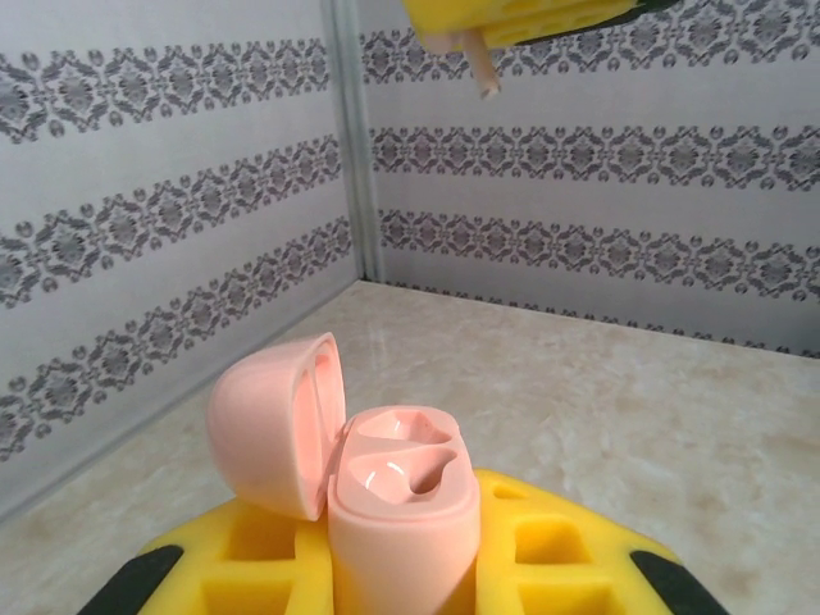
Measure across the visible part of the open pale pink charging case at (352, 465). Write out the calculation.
Physical size ≈ 4.0 cm
Opposite edges: (256, 354), (456, 584)
Size in pixels = √((456 - 256)² + (584 - 354)²) = 305 px
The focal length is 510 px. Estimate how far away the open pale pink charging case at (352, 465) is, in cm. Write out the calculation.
Depth = focal length × physical size / size in pixels = 510 × 4.0 / 305 = 6.7 cm
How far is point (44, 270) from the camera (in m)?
0.474
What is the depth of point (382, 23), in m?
0.716
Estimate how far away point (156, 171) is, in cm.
55.4
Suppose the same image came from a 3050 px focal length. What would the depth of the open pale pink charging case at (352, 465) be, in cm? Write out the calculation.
Depth = focal length × physical size / size in pixels = 3050 × 4.0 / 305 = 40.0 cm
